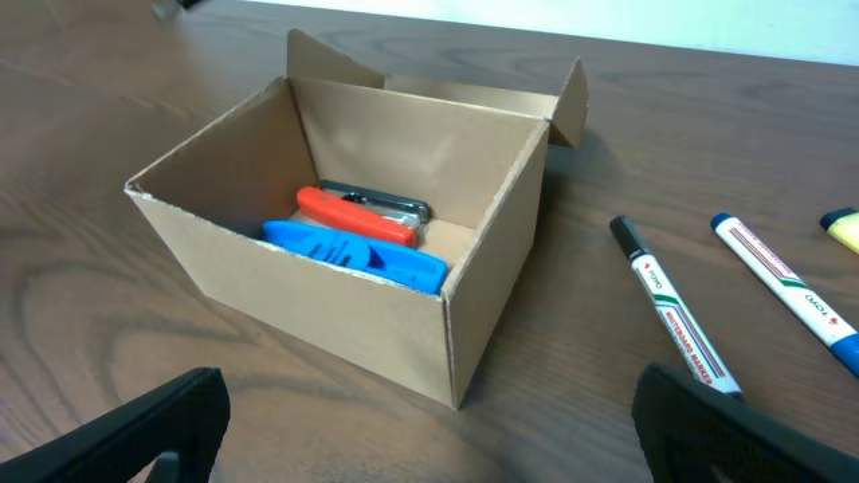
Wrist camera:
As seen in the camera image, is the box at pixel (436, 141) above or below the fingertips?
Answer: above
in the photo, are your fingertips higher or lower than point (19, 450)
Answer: higher
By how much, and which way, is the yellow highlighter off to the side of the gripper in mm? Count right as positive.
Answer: 268
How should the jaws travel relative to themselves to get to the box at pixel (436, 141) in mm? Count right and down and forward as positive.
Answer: [6, -12, 209]
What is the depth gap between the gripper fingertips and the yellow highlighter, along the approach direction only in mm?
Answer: 191
